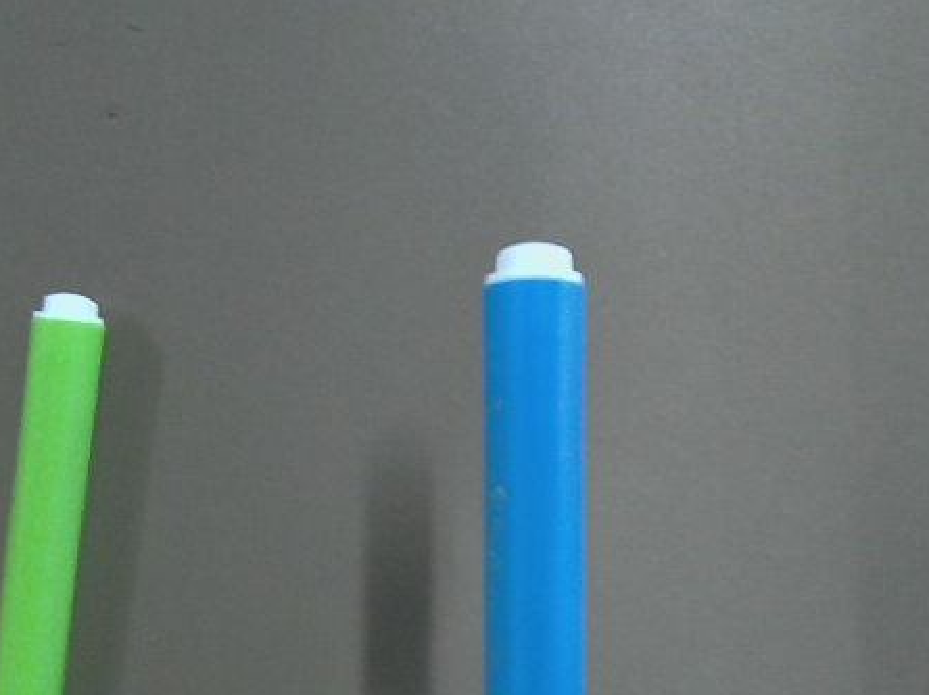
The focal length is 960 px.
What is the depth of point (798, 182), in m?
0.227
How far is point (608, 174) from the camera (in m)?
0.225
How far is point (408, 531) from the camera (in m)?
0.220
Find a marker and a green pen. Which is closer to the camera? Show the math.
Marker: pixel (535, 286), depth ~ 14.0 cm
Green pen: pixel (65, 328), depth ~ 20.4 cm
Comparison: 14.0 < 20.4
Closer to the camera: marker
